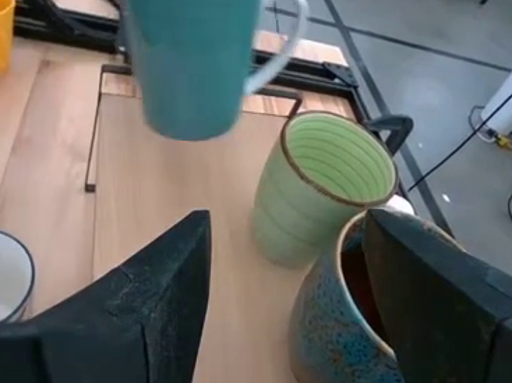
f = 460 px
Need to align with the blue mug at pixel 190,18: what's my horizontal and vertical correction?
A: 47 mm to the right, then 34 mm up
B: 47 mm to the left, then 34 mm down
C: 47 mm to the right, then 34 mm down
D: 47 mm to the left, then 34 mm up
D

How far is it, along the gripper's heading, from the fingertips to the blue mug at pixel 190,18?
A: 182 mm
B: 89 mm
A

